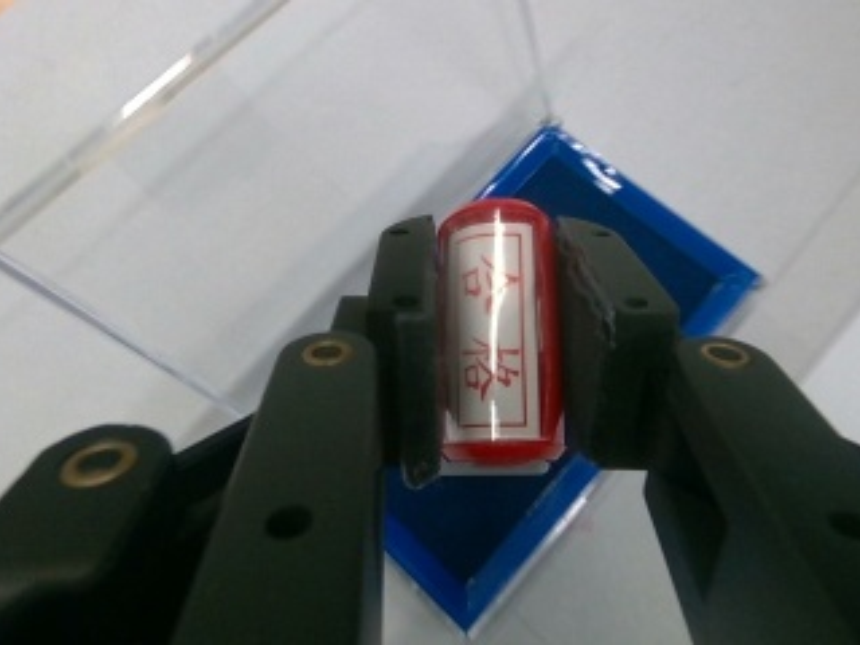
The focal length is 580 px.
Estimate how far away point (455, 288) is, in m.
0.105
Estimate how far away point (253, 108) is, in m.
0.216
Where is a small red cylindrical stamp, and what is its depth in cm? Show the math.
Position in the image: (498, 369)
Edges: (495, 199), (504, 463)
Apparent size = sqrt((504 - 495)**2 + (463 - 199)**2) = 264 px
Real size ~ 4.7 cm
Distance = focal length * real size / apparent size = 580 * 4.7 / 264 = 10.3 cm
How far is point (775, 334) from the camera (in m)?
0.184
